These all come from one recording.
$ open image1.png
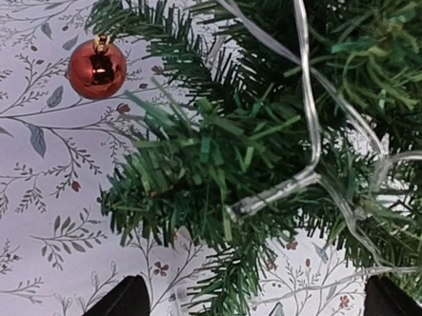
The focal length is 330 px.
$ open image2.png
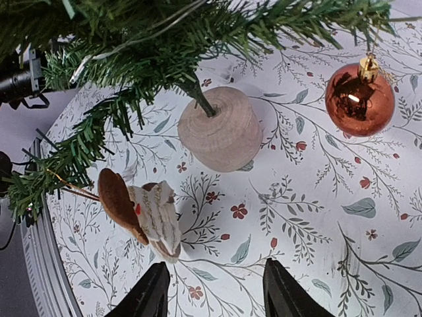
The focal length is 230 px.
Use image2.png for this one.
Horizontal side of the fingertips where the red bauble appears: right
